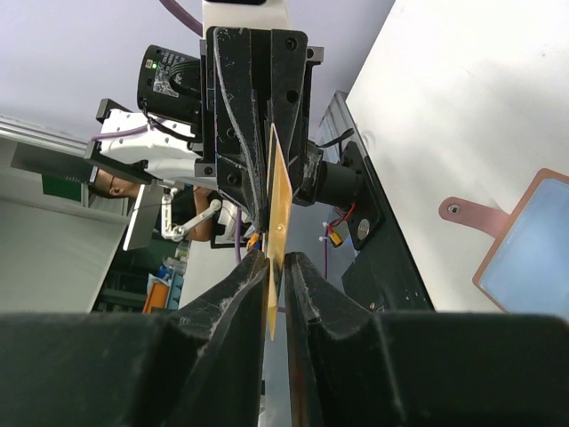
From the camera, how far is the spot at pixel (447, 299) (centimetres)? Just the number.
31.4
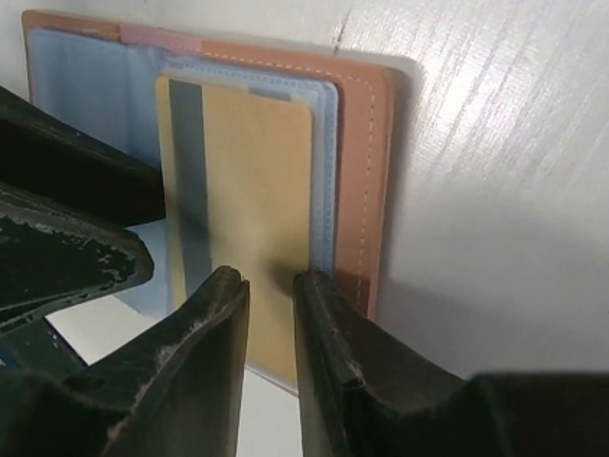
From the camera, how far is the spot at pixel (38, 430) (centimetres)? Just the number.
3.1
